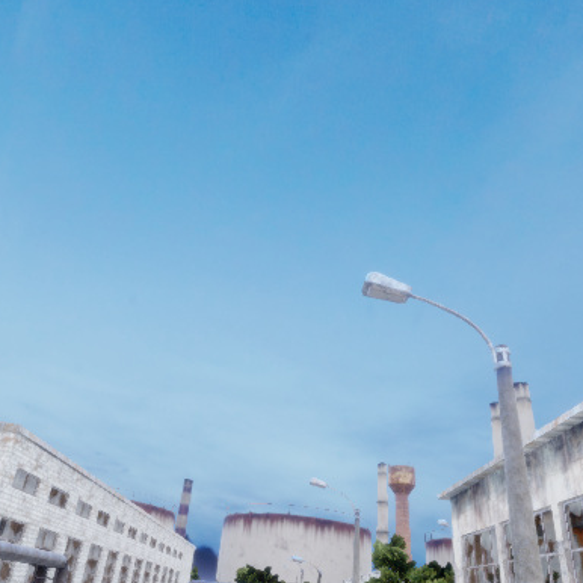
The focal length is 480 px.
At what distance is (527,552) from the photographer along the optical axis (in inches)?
265

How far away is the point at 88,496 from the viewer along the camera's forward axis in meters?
32.6

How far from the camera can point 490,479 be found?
18658 millimetres

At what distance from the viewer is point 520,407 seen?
6144 centimetres

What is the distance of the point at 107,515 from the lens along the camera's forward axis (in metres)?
36.8

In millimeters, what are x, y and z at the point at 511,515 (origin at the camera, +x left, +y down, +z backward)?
(-3311, 3463, -7140)

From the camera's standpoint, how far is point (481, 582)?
20.2m

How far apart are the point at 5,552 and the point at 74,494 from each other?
16407mm

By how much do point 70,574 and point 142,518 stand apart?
1530cm

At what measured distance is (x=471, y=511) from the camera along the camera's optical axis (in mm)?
19880

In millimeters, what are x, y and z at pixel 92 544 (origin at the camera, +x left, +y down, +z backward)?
(15552, 19874, -33912)

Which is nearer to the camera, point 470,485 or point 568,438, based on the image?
point 568,438

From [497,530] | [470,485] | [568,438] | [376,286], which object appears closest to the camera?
[376,286]

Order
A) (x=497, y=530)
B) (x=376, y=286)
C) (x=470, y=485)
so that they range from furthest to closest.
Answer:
1. (x=470, y=485)
2. (x=497, y=530)
3. (x=376, y=286)

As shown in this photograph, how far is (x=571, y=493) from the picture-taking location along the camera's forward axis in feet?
44.1

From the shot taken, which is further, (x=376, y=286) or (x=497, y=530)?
(x=497, y=530)

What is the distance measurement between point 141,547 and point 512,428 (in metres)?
49.2

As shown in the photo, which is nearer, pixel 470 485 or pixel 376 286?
pixel 376 286

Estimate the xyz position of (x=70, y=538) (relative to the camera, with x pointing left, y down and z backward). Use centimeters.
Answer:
(1539, 1723, -3008)

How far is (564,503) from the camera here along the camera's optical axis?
13.9 metres

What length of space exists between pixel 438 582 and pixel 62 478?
27283 mm

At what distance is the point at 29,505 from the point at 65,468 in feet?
14.3

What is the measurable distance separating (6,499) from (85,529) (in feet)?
38.4
